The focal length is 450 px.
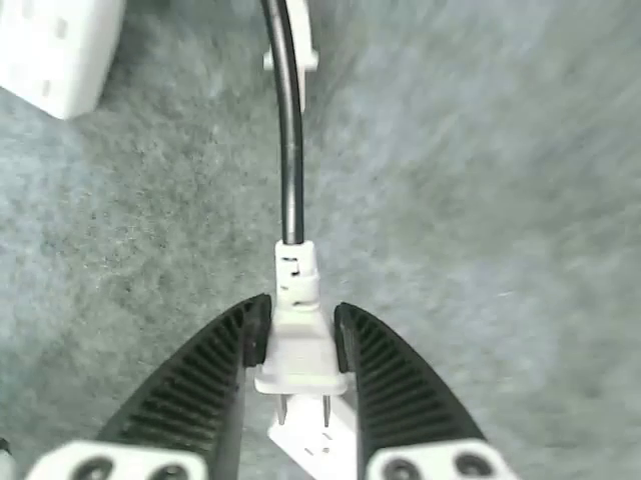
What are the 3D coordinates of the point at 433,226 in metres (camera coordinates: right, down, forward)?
(0.045, -0.006, 0.197)

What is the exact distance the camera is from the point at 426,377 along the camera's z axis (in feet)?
0.322

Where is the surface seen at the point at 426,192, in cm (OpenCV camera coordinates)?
(4.1, -2.1, 19.3)

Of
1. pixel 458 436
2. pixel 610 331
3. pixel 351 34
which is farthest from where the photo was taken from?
pixel 610 331

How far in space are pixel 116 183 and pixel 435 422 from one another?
16.4 cm

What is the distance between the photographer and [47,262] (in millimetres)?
201

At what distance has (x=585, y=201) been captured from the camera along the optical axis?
0.195 m

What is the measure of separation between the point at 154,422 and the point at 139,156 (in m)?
0.135

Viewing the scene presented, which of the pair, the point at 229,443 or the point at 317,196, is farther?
the point at 317,196

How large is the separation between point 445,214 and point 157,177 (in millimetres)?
124

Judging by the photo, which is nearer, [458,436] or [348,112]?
[458,436]

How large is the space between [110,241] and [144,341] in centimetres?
5.0

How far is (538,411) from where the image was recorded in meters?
0.223

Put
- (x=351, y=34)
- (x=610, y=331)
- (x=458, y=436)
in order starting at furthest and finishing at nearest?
(x=610, y=331) → (x=351, y=34) → (x=458, y=436)

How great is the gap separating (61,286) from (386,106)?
164 millimetres

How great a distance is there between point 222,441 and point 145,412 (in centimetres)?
1.6

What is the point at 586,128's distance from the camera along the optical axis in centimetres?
18.6

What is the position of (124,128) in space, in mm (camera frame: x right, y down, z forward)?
(-84, -46, 185)

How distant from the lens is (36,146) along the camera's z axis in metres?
0.187

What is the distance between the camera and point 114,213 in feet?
0.642

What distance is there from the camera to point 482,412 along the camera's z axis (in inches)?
8.77

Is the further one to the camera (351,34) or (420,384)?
(351,34)

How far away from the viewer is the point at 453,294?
0.206 m
